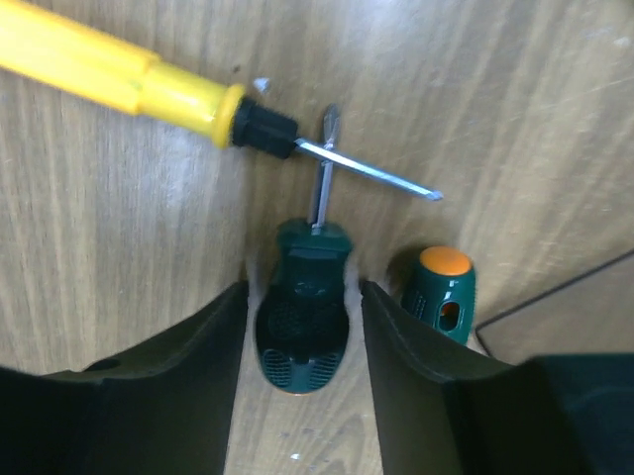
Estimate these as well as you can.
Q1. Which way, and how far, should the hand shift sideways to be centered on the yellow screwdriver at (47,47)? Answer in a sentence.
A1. The lateral offset of the yellow screwdriver at (47,47) from the gripper fingertips is 6.3 cm left.

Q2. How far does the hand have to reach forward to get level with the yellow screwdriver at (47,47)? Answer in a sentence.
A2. Depth-wise, along the approach, the yellow screwdriver at (47,47) lies in front of the fingers by 2.0 cm.

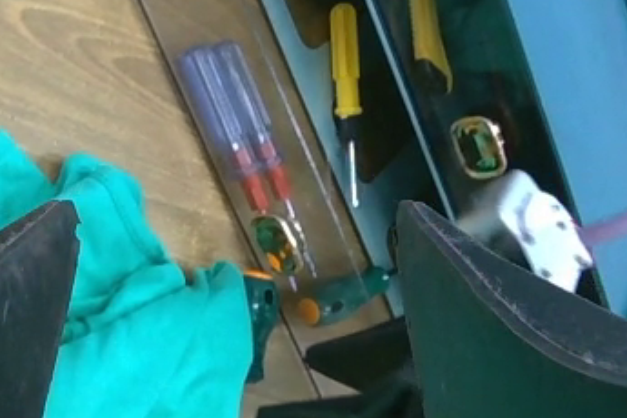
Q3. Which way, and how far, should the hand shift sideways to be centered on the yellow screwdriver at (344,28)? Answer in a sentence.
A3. The lateral offset of the yellow screwdriver at (344,28) from the gripper fingertips is 6.6 cm right.

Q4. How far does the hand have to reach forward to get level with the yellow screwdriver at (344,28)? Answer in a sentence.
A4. Depth-wise, along the approach, the yellow screwdriver at (344,28) lies in front of the fingers by 30.7 cm.

